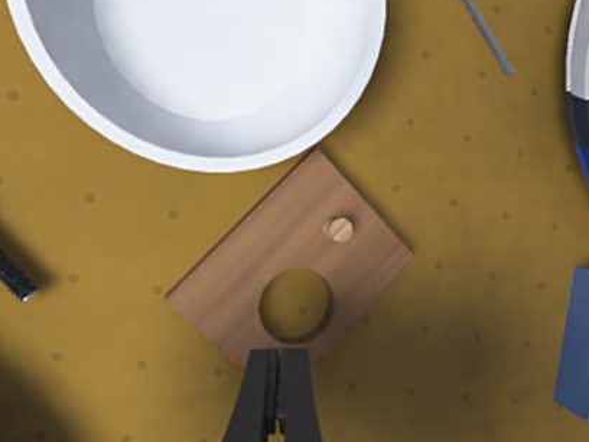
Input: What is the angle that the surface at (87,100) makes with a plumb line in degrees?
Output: 15°.
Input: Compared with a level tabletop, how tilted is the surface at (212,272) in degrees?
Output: 0°.
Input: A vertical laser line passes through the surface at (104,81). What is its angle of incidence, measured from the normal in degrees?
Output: 51°.
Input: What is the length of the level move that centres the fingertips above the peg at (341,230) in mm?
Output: 41 mm.
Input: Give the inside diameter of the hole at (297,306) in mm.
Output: 28 mm.
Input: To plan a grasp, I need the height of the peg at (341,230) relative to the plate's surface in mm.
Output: 8 mm.
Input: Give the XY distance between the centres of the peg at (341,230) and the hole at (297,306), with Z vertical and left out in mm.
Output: 31 mm.
